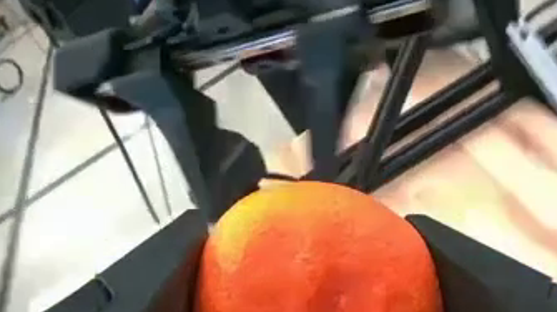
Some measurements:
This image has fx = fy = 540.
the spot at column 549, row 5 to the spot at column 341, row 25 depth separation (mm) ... 518
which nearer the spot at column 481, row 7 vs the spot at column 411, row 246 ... spot at column 411, row 246
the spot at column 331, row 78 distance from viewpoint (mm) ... 225
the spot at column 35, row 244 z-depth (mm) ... 2666
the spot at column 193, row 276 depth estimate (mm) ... 89
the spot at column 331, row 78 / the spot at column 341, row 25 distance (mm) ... 22
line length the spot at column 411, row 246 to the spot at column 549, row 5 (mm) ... 765
